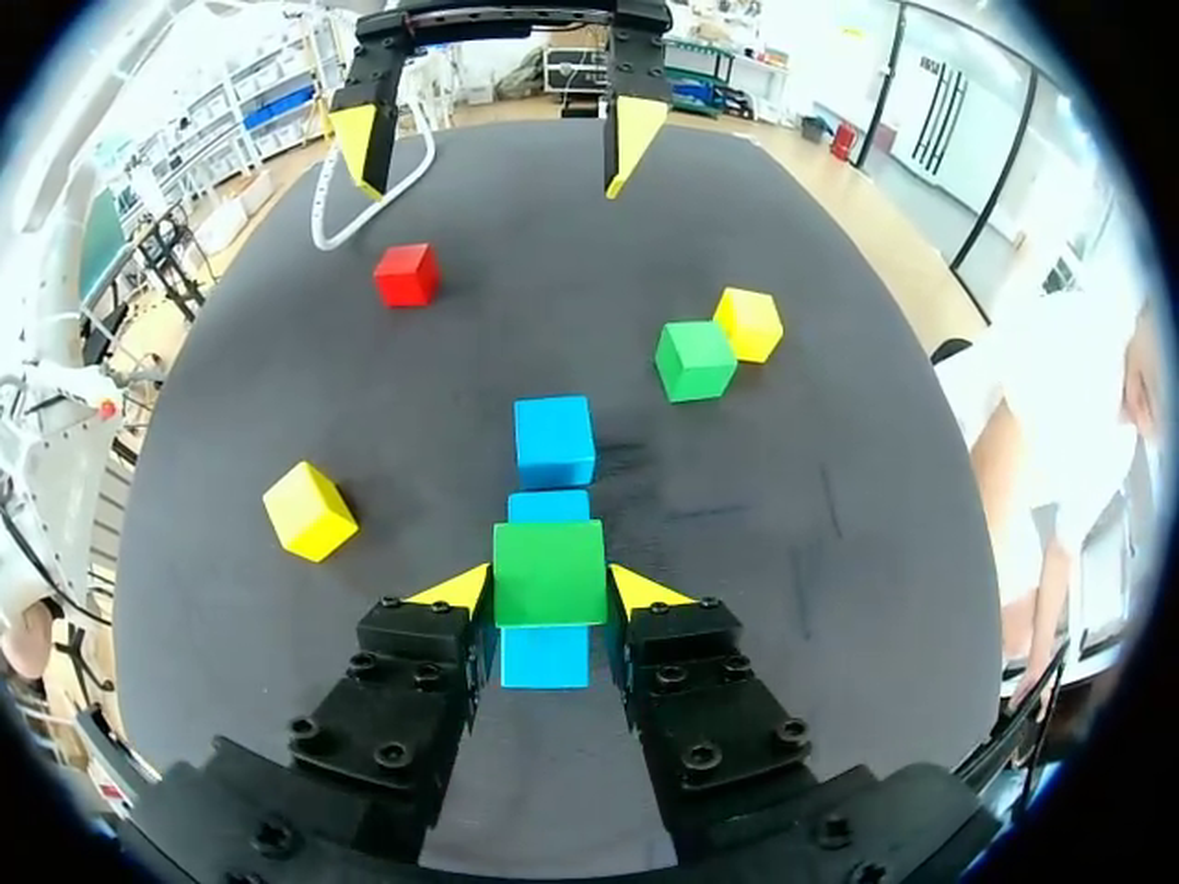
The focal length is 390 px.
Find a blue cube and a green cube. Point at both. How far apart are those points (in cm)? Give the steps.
Blue cube: at (555, 431), depth ≈ 15.5 cm
Green cube: at (546, 566), depth ≈ 9.4 cm
Offset across the image ≈ 3.4 cm
Depth offset = 15.5 − 9.4 = 6.1 cm
Distance = √(offset across the image² + depth offset²) = √(3.4² + 6.1²) = 7.0 cm
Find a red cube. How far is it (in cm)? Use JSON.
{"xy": [408, 271], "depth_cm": 20.9}
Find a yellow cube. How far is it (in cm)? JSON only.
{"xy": [308, 514], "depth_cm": 13.5}
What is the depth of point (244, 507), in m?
0.164
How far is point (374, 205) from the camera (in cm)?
29.6
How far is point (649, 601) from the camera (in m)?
0.081
